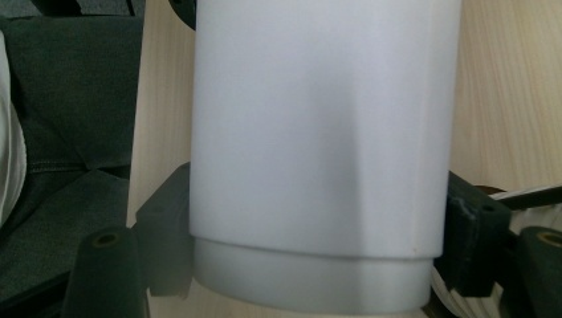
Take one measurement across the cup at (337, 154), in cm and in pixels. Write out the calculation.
Real size ≈ 6.7 cm
Edge pixels: (191, 148), (449, 159)
Size in the image = √((449 - 191)² + (159 - 148)²) = 258 px
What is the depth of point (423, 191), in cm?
6.7
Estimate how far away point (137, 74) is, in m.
0.305
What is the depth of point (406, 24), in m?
0.062
